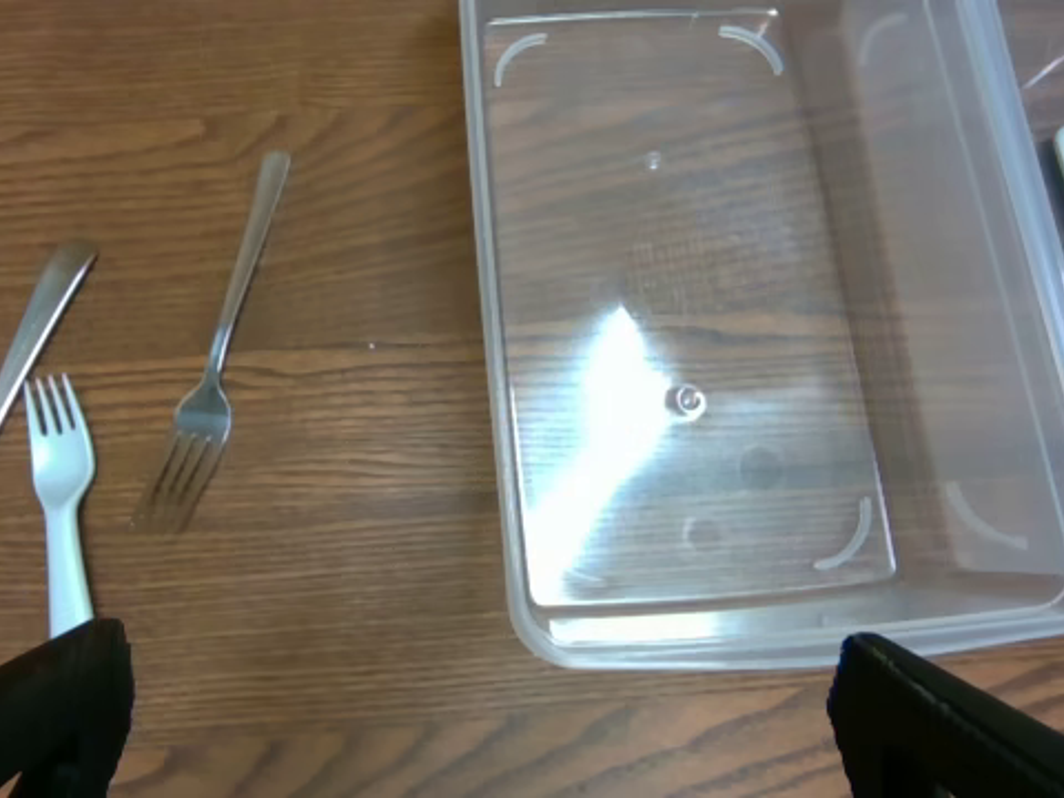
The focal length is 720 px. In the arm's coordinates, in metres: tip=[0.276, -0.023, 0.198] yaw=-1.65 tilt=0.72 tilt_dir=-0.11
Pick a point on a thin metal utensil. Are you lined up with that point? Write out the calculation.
Thin metal utensil: at (185, 468)
Going straight down, the gripper lands at: (465, 615)
Offset right in the picture ≈ -0.120 m
Offset up in the picture ≈ 0.059 m
Picture right, in the arm's axes = (cos(yaw), sin(yaw)) = (cos(-1.65), sin(-1.65)) = (-0.079, -0.997)
Picture up, in the arm's axes = (-sin(yaw), cos(yaw)) = (0.997, -0.079)
Move = offset right · picture right + offset up · picture up = -0.120 · (-0.079, -0.997) + 0.059 · (0.997, -0.079) = (0.068, 0.115) m
New position = tip + move = (0.276, -0.023) + (0.068, 0.115) = (0.344, 0.092) m
Length of the move = √(0.068² + 0.115²) = 0.134 m
Lined up (within 0.02 m)? 0.134 ≥ 0.02, so no
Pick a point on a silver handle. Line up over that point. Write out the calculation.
Silver handle: at (72, 258)
Going straight down, the gripper lands at: (465, 615)
Offset right in the picture ≈ -0.183 m
Offset up in the picture ≈ 0.154 m
Picture right, in the arm's axes = (cos(yaw), sin(yaw)) = (cos(-1.65), sin(-1.65)) = (-0.079, -0.997)
Picture up, in the arm's axes = (-sin(yaw), cos(yaw)) = (0.997, -0.079)
Move = offset right · picture right + offset up · picture up = -0.183 · (-0.079, -0.997) + 0.154 · (0.997, -0.079) = (0.168, 0.170) m
New position = tip + move = (0.276, -0.023) + (0.168, 0.170) = (0.444, 0.147) m
Length of the move = √(0.168² + 0.170²) = 0.239 m
Lined up already (within 0.02 m)? 0.239 ≥ 0.02, so no
